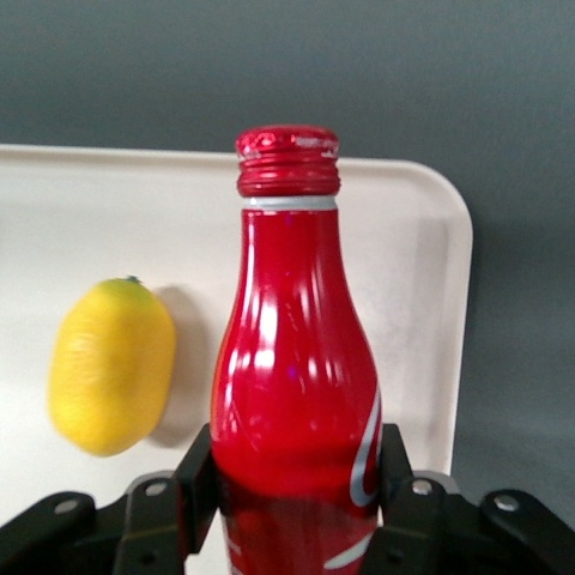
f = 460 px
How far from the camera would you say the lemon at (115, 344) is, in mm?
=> I'd estimate 184 mm.
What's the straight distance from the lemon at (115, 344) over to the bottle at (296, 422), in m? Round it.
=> That's roughly 0.11 m.
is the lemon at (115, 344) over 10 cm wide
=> No
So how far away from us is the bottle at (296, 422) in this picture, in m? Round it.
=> Approximately 0.11 m.
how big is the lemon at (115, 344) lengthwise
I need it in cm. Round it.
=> It's 7 cm long.
